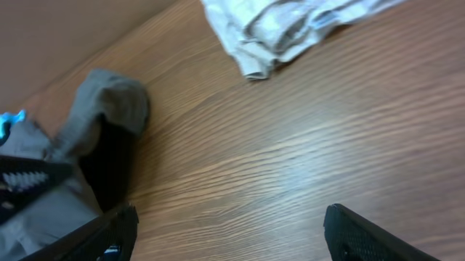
Question: How far ahead along the tool axis is the cloth at pixel <267, 29> from the TCP? Tell me briefly.
Answer: 30.1 cm forward.

Question: So if I just push forward from here, do I pass within 3 cm of the cloth at pixel <267, 29>? Write 1 for yes and 0 for no.
Answer: 0

